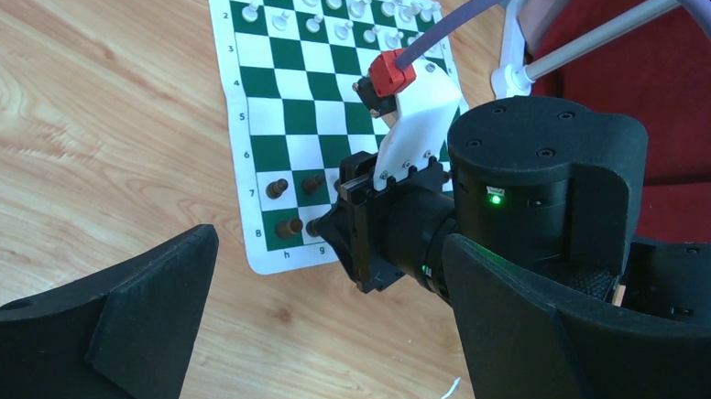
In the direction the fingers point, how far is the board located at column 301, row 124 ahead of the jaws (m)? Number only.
0.231

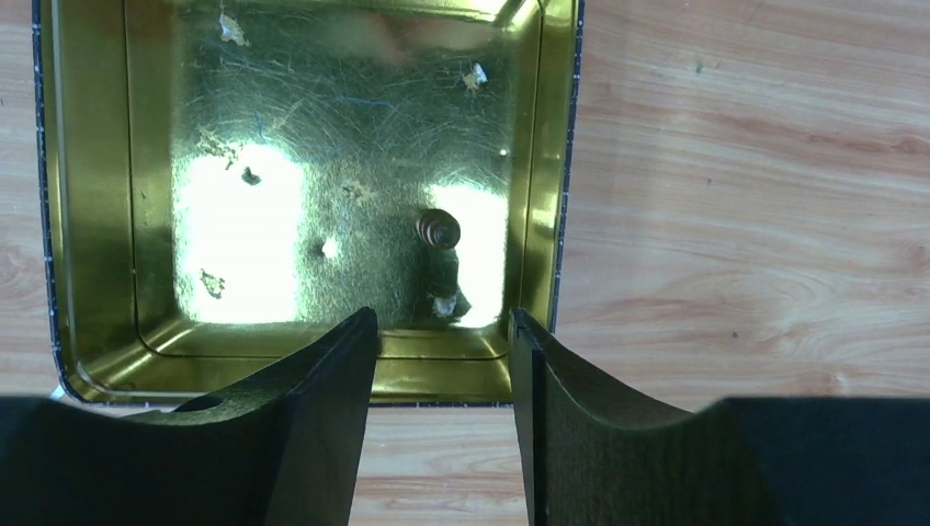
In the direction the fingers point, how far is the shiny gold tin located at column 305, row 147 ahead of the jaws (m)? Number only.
0.087

